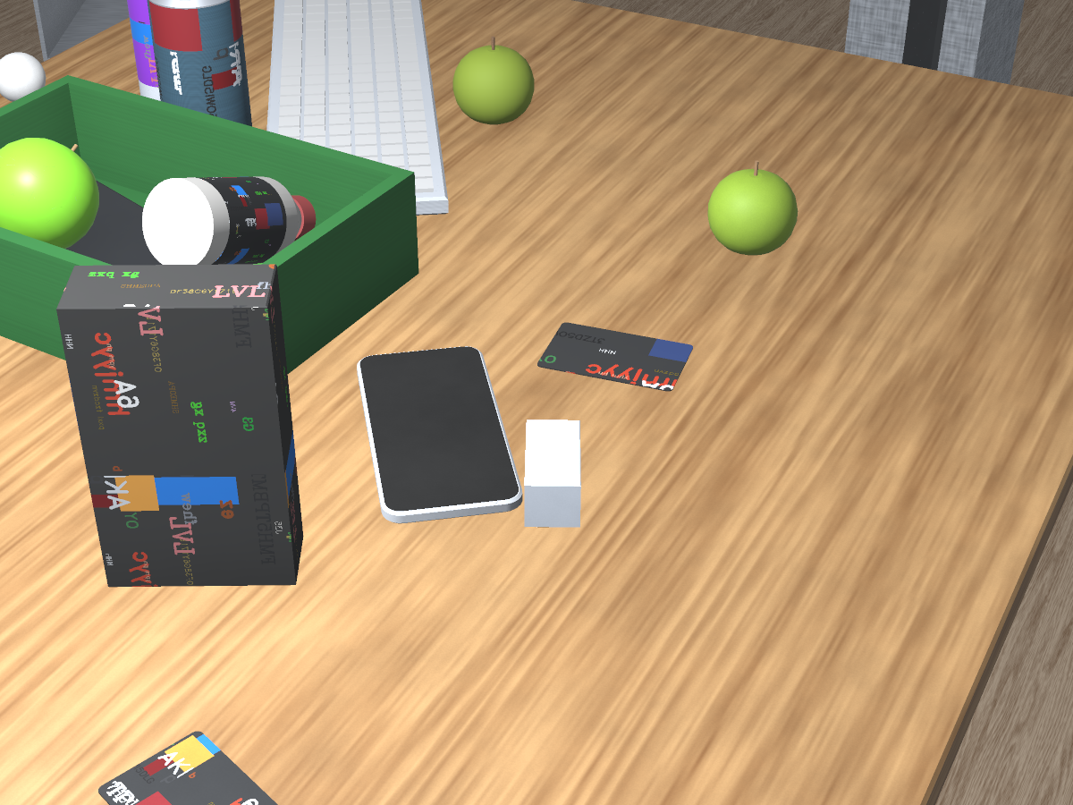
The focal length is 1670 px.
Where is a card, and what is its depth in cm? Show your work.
Location: (616, 356)
Edge pixels: (549, 343), (682, 368)
Apparent size = sqrt((682 - 549)^2 + (368 - 343)^2) = 135 px
True size ≈ 8.5 cm
Depth = focal length * true size / apparent size = 1670 * 8.5 / 135 = 105.1 cm
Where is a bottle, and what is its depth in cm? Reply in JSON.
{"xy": [223, 220], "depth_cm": 99.6}
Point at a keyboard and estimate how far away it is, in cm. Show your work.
Location: (359, 86)
Edge pixels: (268, 107), (435, 107)
Apparent size = 435 - 268 = 167 px
True size ≈ 13.0 cm
Depth = focal length * true size / apparent size = 1670 * 13.0 / 167 = 130.0 cm
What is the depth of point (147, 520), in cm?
83.0
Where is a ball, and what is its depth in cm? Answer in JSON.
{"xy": [20, 75], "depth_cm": 131.4}
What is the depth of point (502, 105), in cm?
127.8
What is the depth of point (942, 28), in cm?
245.2
